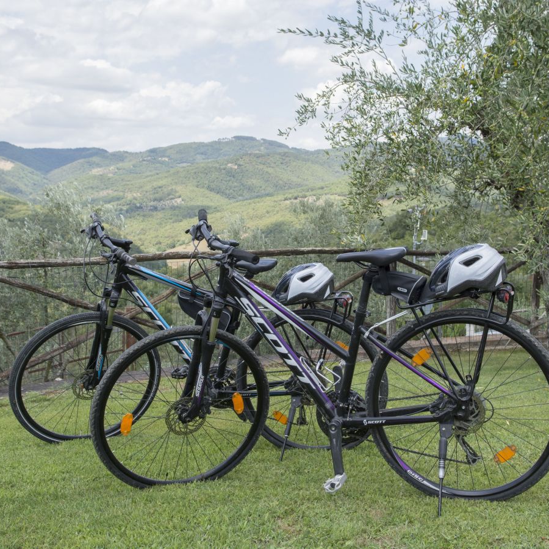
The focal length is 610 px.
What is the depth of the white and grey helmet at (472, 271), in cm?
302.9
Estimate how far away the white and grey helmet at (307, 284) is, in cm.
367.8
